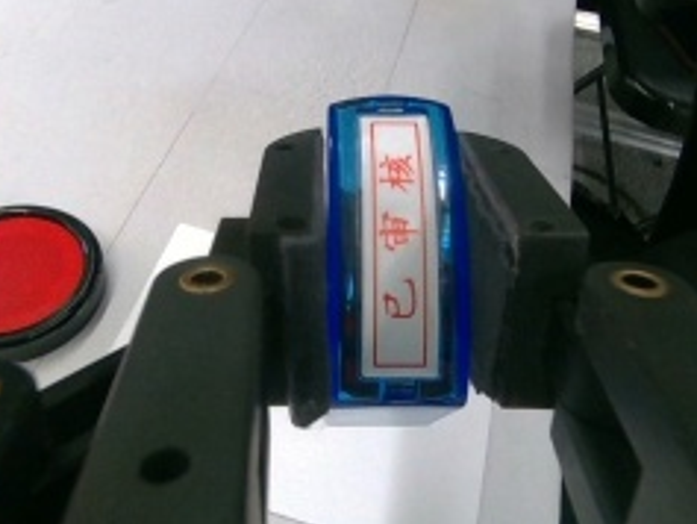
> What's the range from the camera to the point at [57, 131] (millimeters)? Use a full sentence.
Relative to the camera, the point at [57, 131] sits at a depth of 311 mm.
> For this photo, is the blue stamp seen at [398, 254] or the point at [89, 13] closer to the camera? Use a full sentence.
Measured from the camera, the closer of the blue stamp seen at [398, 254] and the point at [89, 13] is the blue stamp seen at [398, 254].
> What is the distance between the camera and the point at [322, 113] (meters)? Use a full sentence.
Looking through the camera, the point at [322, 113] is about 0.341 m away.
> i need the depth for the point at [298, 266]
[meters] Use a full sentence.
From the viewpoint of this photo, the point at [298, 266] is 0.084 m away.
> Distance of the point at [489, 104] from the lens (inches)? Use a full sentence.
Looking through the camera, the point at [489, 104] is about 14.3 in away.
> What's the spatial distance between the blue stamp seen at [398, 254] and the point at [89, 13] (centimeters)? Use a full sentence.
The actual distance between the blue stamp seen at [398, 254] and the point at [89, 13] is close to 35.3 cm.
